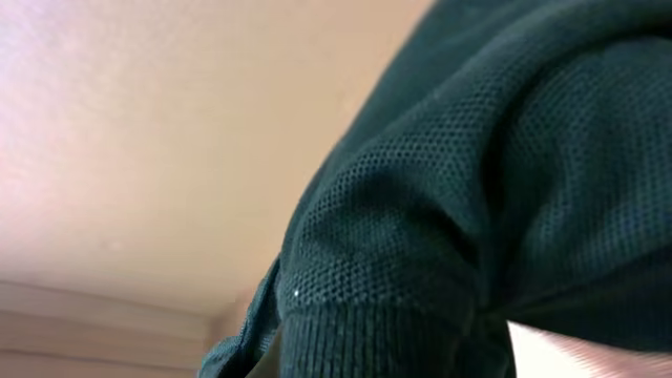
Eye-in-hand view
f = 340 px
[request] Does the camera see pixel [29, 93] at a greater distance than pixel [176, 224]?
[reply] No.
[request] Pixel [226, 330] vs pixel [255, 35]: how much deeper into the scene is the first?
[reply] 353 mm.
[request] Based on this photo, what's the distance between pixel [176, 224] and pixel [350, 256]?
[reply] 518 mm.
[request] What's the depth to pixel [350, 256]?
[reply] 79 mm.
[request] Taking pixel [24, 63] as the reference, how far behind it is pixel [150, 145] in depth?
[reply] 90 mm.
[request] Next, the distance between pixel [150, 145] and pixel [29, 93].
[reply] 120 mm.
